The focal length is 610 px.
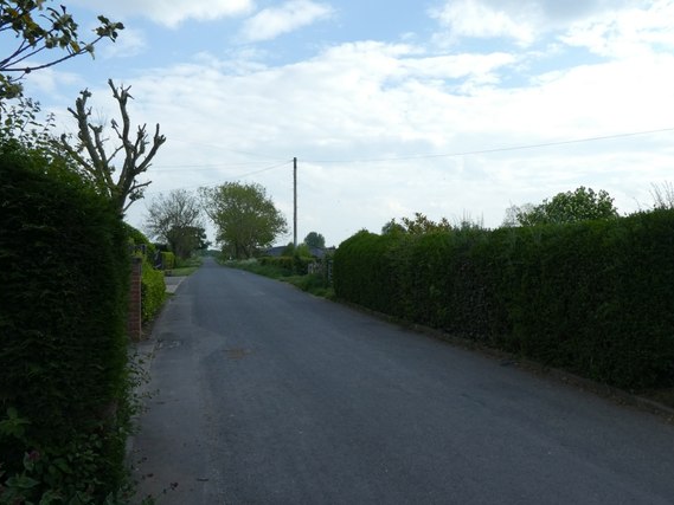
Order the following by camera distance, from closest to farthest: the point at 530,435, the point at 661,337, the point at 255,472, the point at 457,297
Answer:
the point at 255,472, the point at 530,435, the point at 661,337, the point at 457,297

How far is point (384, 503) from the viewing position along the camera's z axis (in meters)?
4.40

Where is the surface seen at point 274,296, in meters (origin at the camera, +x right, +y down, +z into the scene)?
(-2.55, 1.79, 25.03)

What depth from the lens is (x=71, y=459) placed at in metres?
3.61

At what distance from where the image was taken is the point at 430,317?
13.9 meters

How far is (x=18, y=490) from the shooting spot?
3.09 metres

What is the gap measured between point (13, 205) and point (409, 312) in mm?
12264

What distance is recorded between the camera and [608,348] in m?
7.81

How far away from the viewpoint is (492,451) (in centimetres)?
552

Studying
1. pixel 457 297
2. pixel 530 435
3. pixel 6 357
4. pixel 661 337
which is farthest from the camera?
pixel 457 297

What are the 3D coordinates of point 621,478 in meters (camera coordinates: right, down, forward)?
(2.29, 1.82, 4.89)

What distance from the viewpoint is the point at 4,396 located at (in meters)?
3.46

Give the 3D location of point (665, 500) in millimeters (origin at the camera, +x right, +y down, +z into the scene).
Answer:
(2410, 1828, 4451)

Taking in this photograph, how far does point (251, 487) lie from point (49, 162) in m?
2.79

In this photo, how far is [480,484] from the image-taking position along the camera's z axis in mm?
4734

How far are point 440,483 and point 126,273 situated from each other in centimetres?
292

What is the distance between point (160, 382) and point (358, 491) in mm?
4927

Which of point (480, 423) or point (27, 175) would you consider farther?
point (480, 423)

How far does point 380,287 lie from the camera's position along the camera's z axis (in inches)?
700

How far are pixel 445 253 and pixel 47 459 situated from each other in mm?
10305

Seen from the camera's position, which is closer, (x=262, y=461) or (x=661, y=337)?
(x=262, y=461)

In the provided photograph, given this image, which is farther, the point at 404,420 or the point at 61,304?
the point at 404,420

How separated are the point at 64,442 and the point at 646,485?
4237mm
